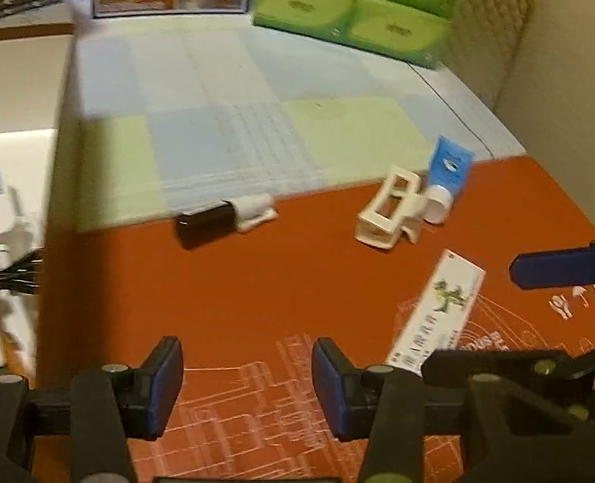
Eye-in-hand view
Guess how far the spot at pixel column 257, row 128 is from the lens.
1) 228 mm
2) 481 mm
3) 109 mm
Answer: 2
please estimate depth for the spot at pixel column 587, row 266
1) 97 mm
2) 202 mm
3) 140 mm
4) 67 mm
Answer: 2
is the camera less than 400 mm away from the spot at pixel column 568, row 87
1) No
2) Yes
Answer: 1
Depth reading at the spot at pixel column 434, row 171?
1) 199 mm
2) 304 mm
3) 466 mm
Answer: 3
